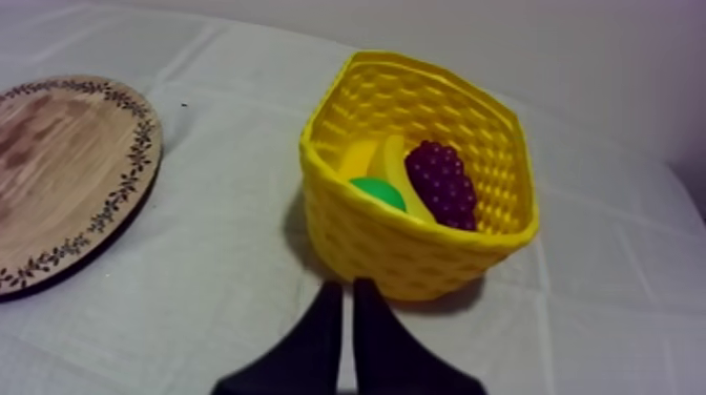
Which of these is closer to the viewer: the yellow toy banana at pixel (392,162) or the spot at (268,312)? The spot at (268,312).
What distance is the spot at (40,177) from the camera at, in cm? Around 29.2 cm.
please estimate depth for the spot at (196,349)
Give it in cm. Around 24.5 cm.
For the log: distance between the yellow toy banana at pixel (392,162) and the spot at (196,349), in cm? Around 24.1 cm.
